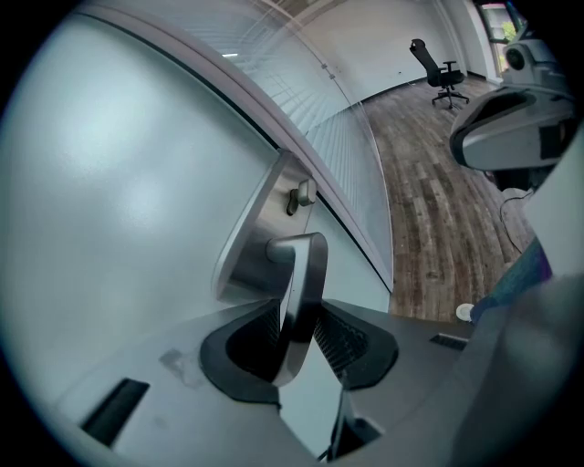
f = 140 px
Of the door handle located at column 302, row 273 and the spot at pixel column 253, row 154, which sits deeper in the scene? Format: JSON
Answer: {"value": "spot at pixel column 253, row 154"}
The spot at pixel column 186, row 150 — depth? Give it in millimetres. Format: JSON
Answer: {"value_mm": 98}
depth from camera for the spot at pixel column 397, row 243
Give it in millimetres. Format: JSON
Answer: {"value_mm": 812}
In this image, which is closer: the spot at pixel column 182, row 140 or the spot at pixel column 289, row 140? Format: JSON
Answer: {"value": "spot at pixel column 182, row 140"}
